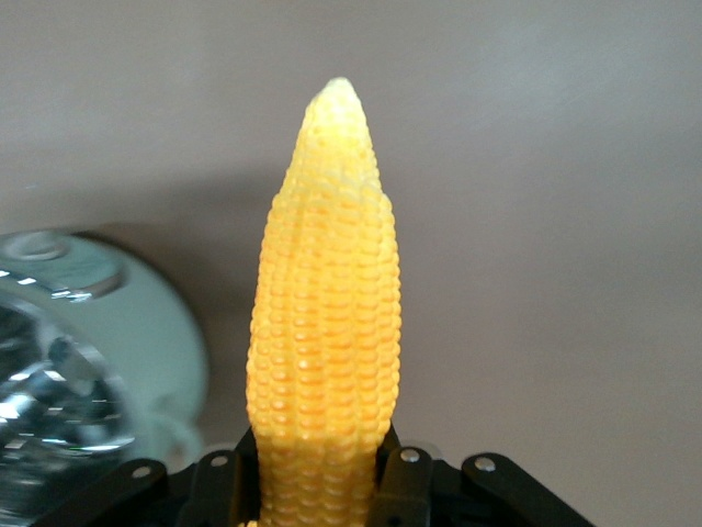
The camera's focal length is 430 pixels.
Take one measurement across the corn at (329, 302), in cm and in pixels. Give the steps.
Actual span ~ 4.3 cm
Edge pixels: (256, 301), (398, 304)
Apparent span = sqrt((398 - 256)**2 + (304 - 301)**2) = 142 px
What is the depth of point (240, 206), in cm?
38.5
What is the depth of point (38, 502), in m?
0.334
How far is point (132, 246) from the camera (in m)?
0.404
